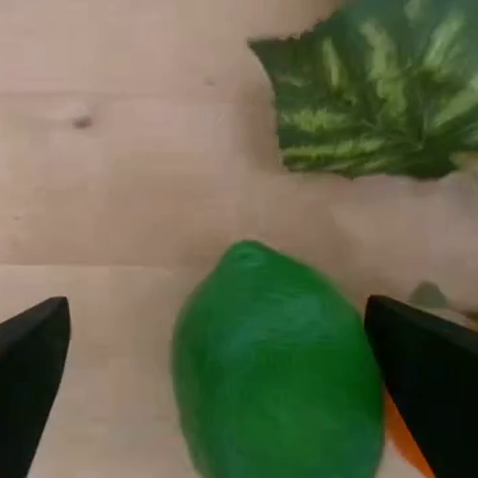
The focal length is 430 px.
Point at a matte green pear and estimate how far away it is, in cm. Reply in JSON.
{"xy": [276, 372], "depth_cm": 8.4}
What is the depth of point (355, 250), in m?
0.128
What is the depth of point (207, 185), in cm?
12.2
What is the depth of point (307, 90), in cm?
9.5
